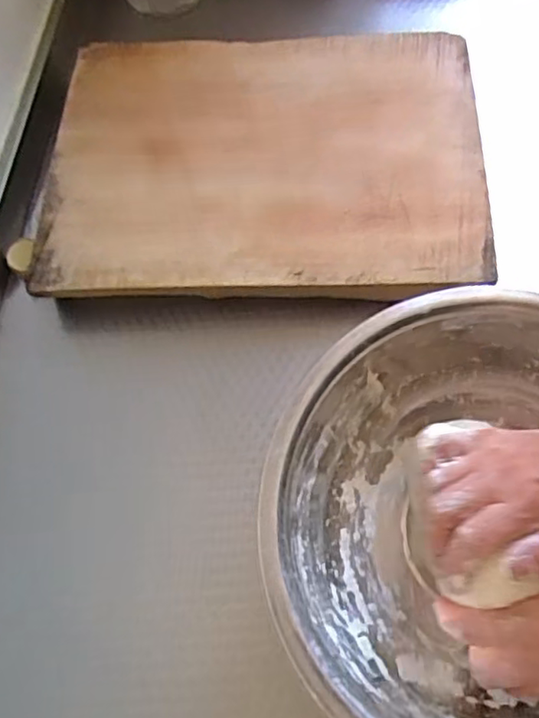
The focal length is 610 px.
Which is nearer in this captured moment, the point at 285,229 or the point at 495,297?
the point at 495,297

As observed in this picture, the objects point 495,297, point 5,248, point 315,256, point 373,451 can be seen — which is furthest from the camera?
point 5,248

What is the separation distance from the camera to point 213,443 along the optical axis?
0.488 metres

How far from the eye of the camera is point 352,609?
0.401 m

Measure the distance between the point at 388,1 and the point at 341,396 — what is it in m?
0.555

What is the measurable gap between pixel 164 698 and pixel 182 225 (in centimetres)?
35.3

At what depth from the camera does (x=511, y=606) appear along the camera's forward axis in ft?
1.049

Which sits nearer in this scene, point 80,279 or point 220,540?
point 220,540

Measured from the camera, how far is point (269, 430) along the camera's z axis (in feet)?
1.559

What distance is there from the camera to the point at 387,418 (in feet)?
1.503

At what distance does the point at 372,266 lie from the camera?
48.7 cm

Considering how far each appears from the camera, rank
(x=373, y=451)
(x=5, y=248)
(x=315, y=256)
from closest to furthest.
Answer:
(x=373, y=451) < (x=315, y=256) < (x=5, y=248)

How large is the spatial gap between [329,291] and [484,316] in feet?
0.443

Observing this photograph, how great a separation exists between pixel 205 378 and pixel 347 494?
15.8cm

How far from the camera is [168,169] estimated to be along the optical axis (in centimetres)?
56.2

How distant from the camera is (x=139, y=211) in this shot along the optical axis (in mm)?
547

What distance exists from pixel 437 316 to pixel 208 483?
210 millimetres

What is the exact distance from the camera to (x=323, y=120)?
22.04 inches

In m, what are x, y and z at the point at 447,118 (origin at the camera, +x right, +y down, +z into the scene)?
(0.172, -0.233, 0.550)

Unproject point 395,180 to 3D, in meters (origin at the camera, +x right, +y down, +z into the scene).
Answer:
(0.114, -0.162, 0.524)

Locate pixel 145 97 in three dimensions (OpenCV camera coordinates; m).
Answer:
(-0.114, -0.252, 0.593)

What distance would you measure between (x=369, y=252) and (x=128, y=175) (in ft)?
0.758
